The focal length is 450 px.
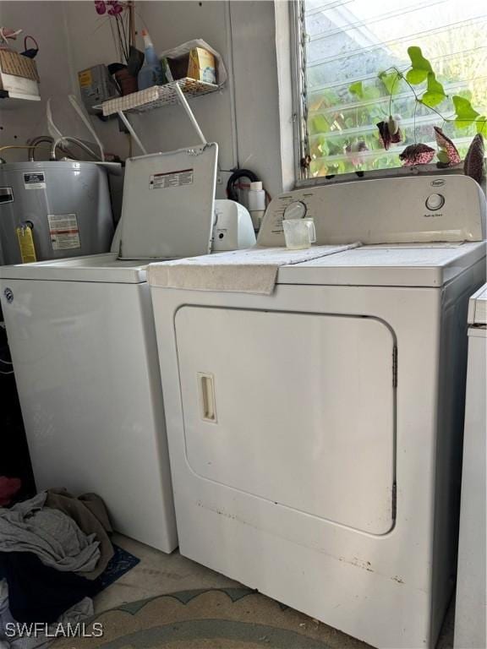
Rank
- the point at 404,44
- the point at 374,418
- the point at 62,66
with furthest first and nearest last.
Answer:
the point at 62,66, the point at 404,44, the point at 374,418

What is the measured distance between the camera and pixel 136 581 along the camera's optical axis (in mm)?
1406

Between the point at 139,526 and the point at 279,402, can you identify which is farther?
the point at 139,526

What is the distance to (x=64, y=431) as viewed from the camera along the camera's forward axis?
1651 millimetres

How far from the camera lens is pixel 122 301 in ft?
4.34

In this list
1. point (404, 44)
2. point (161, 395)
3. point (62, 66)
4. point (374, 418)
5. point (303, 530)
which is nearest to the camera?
point (374, 418)

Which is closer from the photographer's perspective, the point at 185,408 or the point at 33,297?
the point at 185,408

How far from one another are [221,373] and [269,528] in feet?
1.44

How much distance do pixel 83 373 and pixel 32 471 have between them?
0.77 metres

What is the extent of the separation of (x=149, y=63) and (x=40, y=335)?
1275 mm

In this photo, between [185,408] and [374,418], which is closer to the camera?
[374,418]

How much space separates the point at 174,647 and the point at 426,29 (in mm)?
2120

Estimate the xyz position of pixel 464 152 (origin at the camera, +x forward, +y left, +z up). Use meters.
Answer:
(1.59, -0.78, 0.61)

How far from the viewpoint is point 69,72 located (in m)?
2.47

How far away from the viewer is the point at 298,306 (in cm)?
101

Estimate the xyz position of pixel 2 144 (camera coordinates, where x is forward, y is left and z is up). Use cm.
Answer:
(229, 123, 92)

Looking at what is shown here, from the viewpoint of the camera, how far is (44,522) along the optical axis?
1406 millimetres

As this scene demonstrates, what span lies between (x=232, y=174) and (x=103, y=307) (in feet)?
3.10

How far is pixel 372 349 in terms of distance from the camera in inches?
36.5

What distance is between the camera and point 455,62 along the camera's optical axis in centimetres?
157

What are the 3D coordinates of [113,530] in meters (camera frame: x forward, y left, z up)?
(1.62, 0.47, -0.74)

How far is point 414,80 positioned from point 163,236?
3.51 feet

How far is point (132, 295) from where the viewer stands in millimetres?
1297
